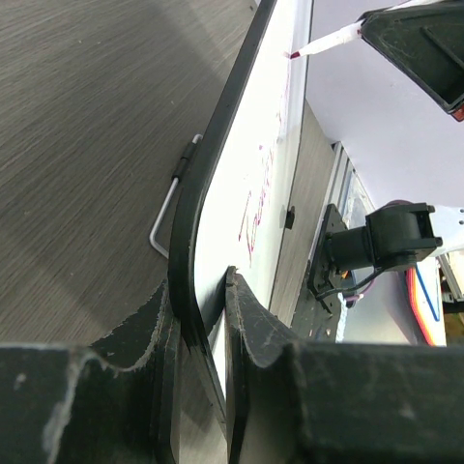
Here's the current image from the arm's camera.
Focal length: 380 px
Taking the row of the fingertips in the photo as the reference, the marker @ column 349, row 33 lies above it.
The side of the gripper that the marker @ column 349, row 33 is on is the right.
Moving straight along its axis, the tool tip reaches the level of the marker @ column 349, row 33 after 176 millimetres.
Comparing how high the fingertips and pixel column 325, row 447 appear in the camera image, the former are higher.
